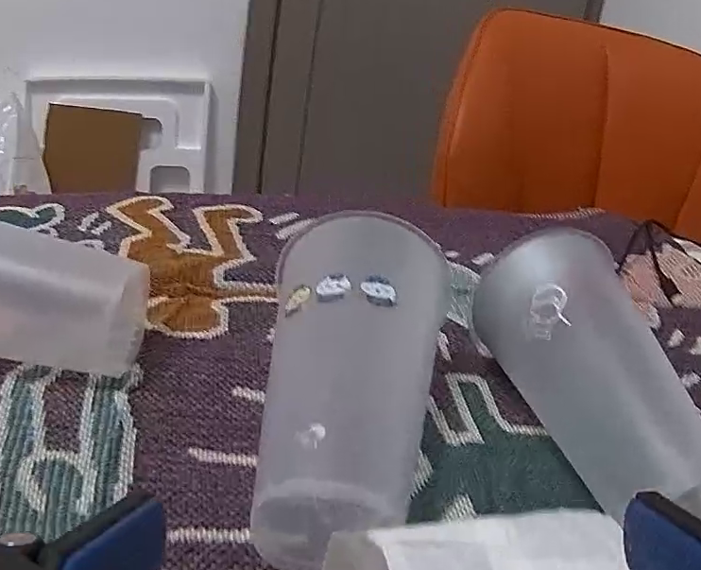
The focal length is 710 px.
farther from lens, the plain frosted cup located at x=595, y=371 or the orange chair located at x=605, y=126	orange chair
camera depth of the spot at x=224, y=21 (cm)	155.9
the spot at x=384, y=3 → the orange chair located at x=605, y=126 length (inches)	36.6
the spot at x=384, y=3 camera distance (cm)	158.1
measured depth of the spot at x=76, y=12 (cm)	148.2
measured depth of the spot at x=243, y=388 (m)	0.330
